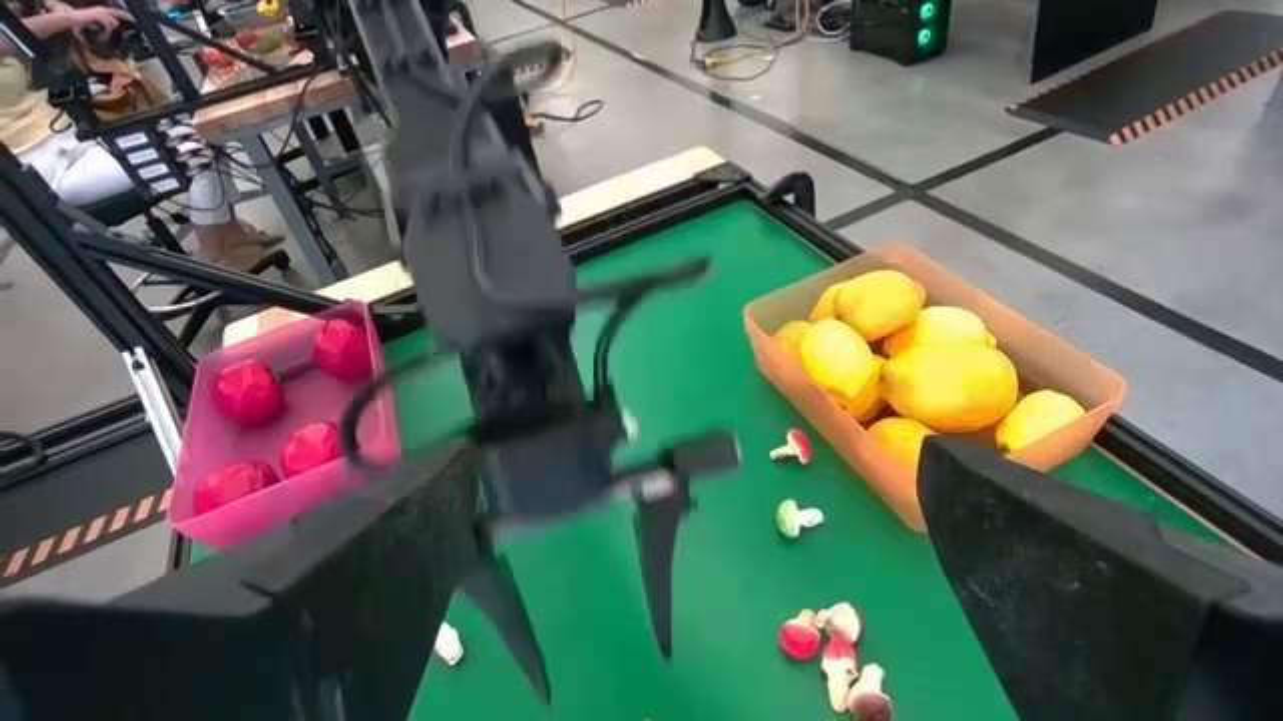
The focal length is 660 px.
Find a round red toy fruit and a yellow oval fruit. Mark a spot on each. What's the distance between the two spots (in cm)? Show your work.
Round red toy fruit: pixel (309, 451), depth ≈ 58.7 cm
Yellow oval fruit: pixel (879, 297), depth ≈ 55.3 cm
Difference in the image plane ≈ 51.7 cm
Depth difference = 58.7 − 55.3 = 3.4 cm
Total distance = √(difference in the image plane² + depth difference²) = √(51.7² + 3.4²) = 51.8 cm
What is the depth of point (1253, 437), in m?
1.469
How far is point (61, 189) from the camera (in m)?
1.999
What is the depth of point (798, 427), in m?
0.579
